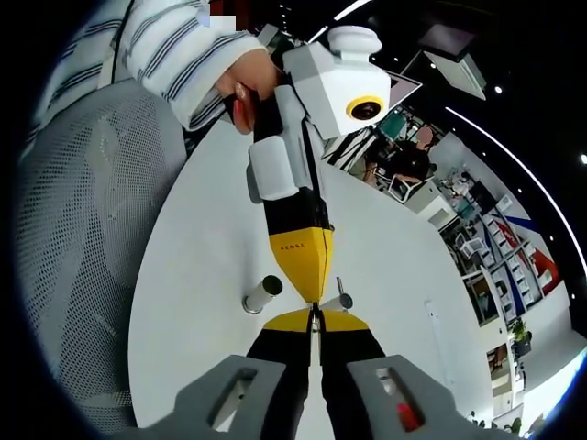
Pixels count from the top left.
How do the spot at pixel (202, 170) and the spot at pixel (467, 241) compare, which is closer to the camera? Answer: spot at pixel (202, 170)
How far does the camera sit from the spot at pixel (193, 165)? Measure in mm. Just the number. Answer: 283
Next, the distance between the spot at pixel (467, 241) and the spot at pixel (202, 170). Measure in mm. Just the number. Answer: 4709
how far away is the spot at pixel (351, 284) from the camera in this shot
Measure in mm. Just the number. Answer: 310
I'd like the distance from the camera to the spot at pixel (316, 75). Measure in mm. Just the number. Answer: 86
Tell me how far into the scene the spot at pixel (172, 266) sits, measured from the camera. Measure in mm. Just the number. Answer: 176
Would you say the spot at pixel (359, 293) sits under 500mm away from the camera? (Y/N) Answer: Y
